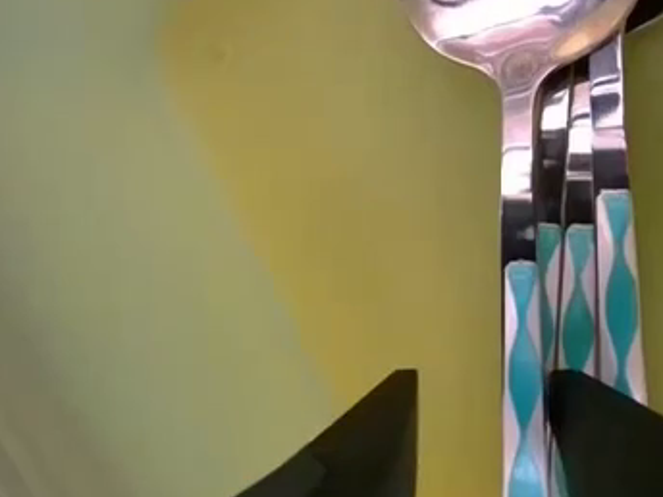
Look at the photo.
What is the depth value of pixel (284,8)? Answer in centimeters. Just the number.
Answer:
12.0
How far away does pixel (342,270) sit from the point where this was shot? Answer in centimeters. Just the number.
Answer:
12.8
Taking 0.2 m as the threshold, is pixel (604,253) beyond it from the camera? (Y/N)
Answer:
N
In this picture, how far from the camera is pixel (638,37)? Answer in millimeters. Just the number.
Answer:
93
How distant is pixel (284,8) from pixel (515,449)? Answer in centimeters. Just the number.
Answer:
8.9
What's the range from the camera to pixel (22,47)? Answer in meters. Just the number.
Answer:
0.151
